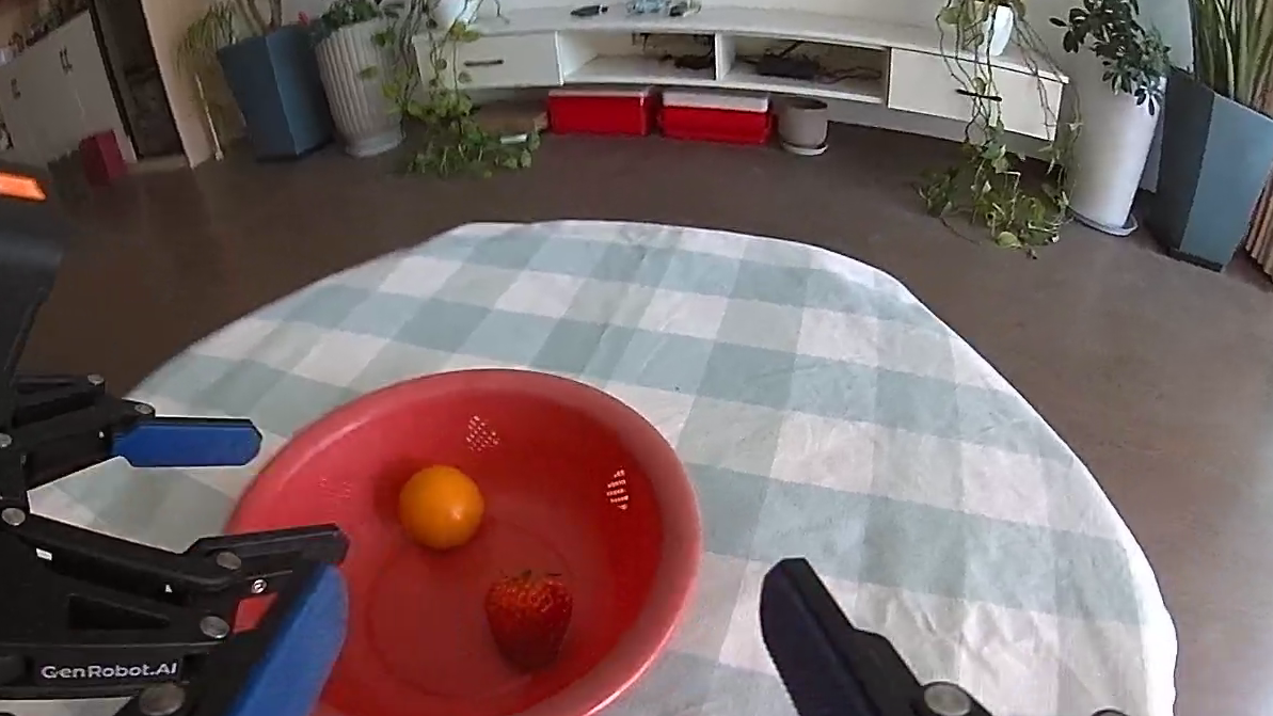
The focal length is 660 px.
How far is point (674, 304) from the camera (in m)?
0.45
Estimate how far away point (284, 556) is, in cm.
17.7
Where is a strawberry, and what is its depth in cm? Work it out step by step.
Pixel: (527, 618)
Opposite edges: (492, 634), (573, 609)
Size in pixels = sqrt((573 - 492)**2 + (634 - 609)**2) = 85 px
Actual size ~ 3.4 cm
Distance from the camera = focal length * actual size / size in pixels = 660 * 3.4 / 85 = 26.4 cm
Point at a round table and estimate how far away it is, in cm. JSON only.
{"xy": [922, 424], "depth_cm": 33.1}
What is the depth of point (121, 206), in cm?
250.4
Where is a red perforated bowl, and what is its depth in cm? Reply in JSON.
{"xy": [655, 616], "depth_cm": 20.9}
